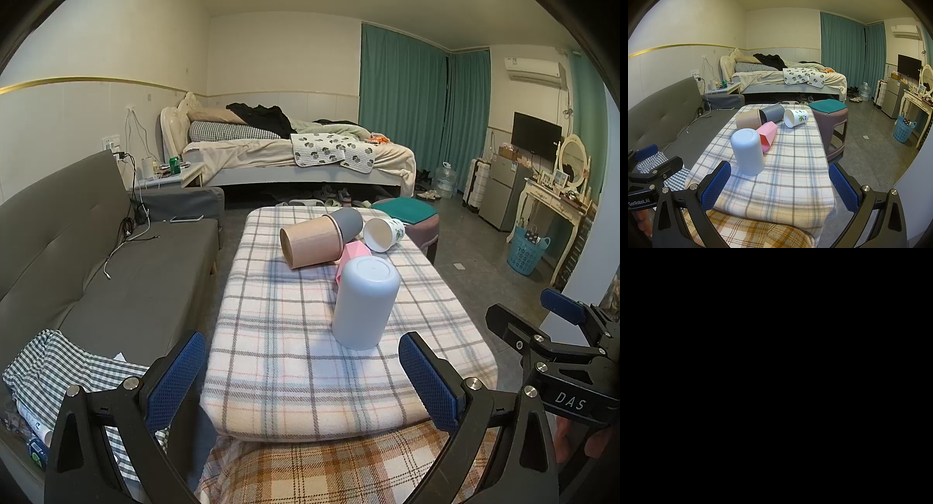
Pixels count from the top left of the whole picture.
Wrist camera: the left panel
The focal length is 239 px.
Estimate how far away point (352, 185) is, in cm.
218.5
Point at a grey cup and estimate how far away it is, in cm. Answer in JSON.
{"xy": [348, 223], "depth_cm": 46.4}
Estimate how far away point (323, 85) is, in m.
2.595
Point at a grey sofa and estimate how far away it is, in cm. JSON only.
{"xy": [115, 264], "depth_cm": 74.9}
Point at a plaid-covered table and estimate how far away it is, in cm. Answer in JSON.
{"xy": [295, 348], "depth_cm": 28.2}
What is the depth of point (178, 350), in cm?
8.7
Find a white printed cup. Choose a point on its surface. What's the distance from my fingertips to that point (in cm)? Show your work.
Where the fingertips would meet: at (300, 327), depth: about 13.1 cm
White printed cup: at (384, 234), depth: about 46.0 cm
Ahead = object depth - fingertip depth = 46.0 - 13.1 = 32.9 cm
Right of the fingertips: about 16.9 cm
Down from the fingertips: about -9.7 cm
Total distance = sqrt(ahead^2 + right^2 + down^2) = sqrt(32.9^2 + 16.9^2 + (-9.7)^2) = 38.2 cm
